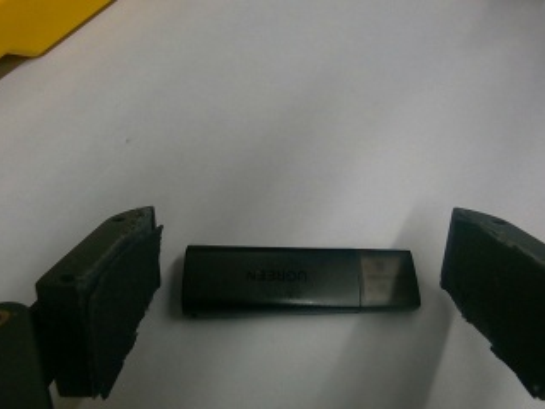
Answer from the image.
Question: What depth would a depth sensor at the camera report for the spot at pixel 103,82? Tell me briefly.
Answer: Approximately 138 millimeters.

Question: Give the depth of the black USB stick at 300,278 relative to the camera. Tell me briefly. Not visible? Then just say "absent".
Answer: Maybe 98 millimeters.

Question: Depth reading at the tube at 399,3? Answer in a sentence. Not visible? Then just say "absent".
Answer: absent

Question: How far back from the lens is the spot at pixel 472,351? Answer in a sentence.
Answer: The spot at pixel 472,351 sits about 100 millimeters away.

